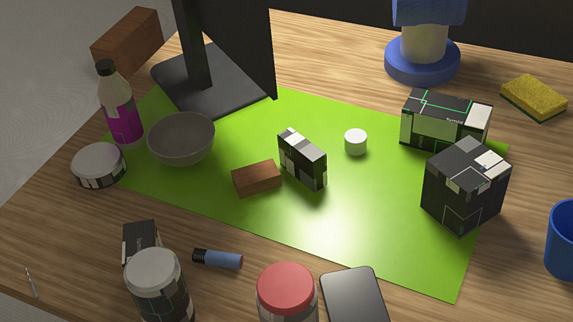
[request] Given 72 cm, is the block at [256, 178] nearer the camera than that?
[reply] No
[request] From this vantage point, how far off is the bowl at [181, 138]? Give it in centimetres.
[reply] Approximately 104.3 cm
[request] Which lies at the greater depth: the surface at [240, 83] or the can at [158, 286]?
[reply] The surface at [240, 83]
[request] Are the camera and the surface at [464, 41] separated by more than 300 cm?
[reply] No
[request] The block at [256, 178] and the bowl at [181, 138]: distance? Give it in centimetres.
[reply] Approximately 18.6 cm
